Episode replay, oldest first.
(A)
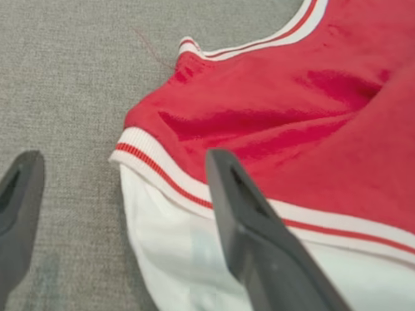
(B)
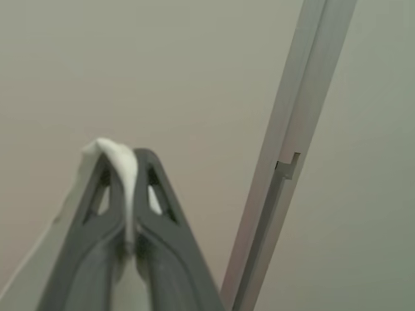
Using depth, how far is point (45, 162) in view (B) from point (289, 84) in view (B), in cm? 26.7
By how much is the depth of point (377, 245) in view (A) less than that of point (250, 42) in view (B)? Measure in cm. 27.0
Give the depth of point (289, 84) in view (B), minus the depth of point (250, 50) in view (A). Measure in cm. 23.8
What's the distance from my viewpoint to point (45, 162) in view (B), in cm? 37.4
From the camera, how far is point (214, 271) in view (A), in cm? 13.2
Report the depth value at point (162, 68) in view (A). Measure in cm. 20.8
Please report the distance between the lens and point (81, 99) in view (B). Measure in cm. 36.8
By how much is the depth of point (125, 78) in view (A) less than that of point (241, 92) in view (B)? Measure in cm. 23.9
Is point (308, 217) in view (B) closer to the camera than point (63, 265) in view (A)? No
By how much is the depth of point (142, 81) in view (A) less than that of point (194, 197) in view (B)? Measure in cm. 26.4
